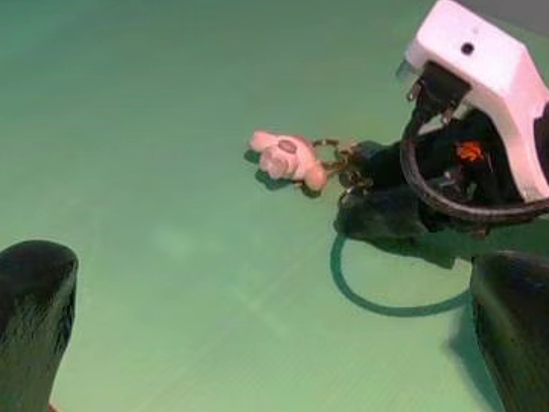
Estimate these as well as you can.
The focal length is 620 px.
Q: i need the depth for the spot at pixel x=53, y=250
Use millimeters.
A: 95 millimeters
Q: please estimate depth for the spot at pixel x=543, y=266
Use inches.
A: 3.6 inches
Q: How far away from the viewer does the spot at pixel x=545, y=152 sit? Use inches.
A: 10.9 inches
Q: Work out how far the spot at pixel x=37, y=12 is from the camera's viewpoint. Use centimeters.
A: 48.3 centimeters
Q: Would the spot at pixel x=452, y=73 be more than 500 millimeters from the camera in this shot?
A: no
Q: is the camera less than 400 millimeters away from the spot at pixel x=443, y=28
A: yes
